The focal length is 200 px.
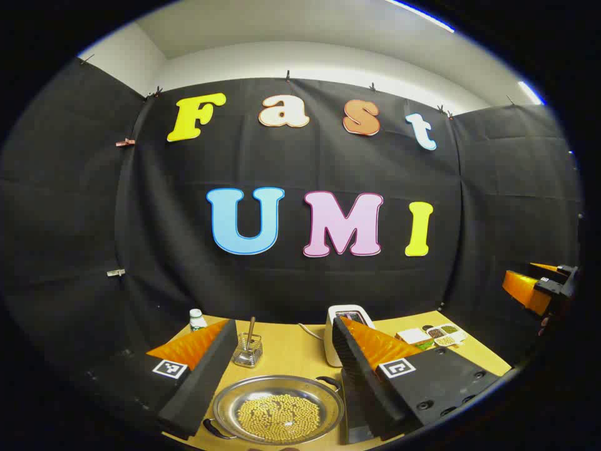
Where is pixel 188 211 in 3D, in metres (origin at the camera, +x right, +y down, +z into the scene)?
(-0.473, -0.070, 0.751)

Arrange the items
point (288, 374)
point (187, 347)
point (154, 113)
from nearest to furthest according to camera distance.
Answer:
point (187, 347)
point (288, 374)
point (154, 113)

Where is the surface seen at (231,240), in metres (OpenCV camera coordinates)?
(-0.275, 0.067, 0.769)

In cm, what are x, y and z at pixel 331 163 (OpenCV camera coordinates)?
(13.7, -30.1, 82.1)

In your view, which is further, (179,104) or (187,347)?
(179,104)

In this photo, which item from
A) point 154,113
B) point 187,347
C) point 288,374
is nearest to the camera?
point 187,347

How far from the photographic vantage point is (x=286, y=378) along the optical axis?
37.1cm

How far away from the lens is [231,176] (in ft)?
2.543

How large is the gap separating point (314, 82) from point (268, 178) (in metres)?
0.696

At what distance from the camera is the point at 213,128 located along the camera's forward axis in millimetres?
771

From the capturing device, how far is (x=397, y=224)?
0.824 metres

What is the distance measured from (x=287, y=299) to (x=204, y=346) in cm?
76.2

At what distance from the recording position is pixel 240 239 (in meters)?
0.773

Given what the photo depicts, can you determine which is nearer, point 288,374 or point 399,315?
point 288,374

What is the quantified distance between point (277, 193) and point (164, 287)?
706 millimetres

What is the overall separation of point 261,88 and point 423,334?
1.414 meters

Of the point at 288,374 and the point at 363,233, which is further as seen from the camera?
the point at 363,233

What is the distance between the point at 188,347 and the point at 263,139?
2.897ft

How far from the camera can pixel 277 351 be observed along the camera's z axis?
0.534 m

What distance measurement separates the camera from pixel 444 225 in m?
0.849

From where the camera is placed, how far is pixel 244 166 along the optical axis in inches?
30.80

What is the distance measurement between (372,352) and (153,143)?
1.157 m

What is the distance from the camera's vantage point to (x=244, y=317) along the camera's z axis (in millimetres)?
773
